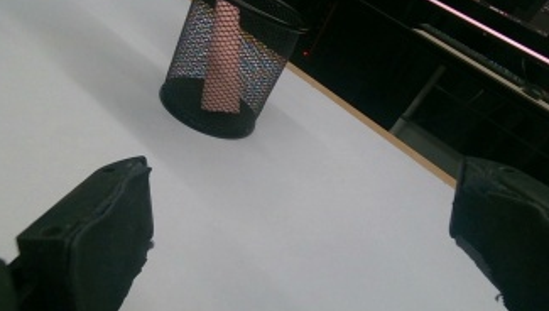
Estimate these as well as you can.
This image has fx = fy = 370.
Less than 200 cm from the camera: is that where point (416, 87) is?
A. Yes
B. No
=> A.
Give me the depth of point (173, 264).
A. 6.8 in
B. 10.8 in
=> A.
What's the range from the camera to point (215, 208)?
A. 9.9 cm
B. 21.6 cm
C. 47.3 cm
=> B.
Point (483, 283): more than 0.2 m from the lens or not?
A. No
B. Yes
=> B.
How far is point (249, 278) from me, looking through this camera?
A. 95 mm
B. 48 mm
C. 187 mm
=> C.
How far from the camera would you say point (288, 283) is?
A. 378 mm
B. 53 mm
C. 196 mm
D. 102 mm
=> C.
